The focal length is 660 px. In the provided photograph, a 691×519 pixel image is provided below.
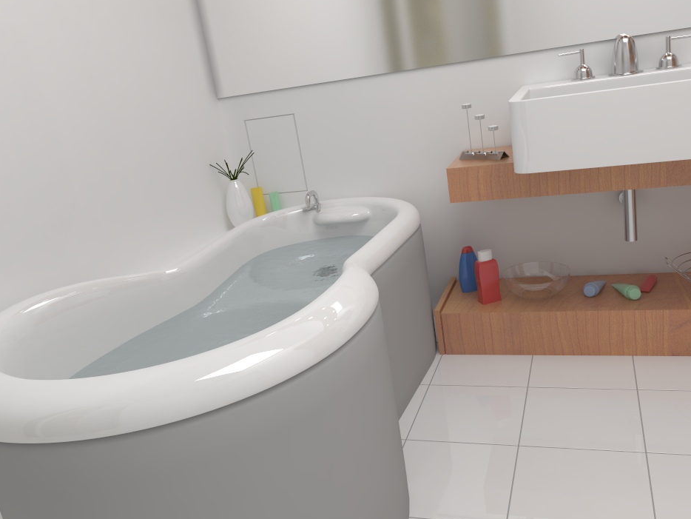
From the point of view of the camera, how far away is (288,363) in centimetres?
121

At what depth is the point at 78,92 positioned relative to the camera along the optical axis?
2074mm

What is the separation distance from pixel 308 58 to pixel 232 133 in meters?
0.49

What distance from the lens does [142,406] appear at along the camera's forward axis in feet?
3.64

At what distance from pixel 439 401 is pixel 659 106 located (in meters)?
1.12

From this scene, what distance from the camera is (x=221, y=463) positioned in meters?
1.17

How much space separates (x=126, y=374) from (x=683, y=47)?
2.08 meters

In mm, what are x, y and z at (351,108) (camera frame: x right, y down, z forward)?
(26, -614, 2660)

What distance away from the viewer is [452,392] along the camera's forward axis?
221 centimetres

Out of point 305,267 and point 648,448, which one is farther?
point 305,267

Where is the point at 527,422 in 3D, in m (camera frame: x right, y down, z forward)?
(0.55, 0.49, 1.98)

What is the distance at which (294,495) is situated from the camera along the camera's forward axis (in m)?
1.25

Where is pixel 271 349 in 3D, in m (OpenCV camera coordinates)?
(-0.13, 0.17, 1.21)

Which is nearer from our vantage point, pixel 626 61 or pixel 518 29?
pixel 626 61

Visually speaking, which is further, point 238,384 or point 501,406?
point 501,406

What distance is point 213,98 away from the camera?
9.21 ft

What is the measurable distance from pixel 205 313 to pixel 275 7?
1314mm

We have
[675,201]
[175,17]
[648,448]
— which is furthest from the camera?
[175,17]

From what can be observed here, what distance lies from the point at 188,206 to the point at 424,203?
95 cm

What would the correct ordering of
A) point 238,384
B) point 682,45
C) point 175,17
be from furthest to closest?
point 175,17 → point 682,45 → point 238,384

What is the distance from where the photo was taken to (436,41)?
2.46 meters

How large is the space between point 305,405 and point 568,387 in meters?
1.20

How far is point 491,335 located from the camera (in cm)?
240
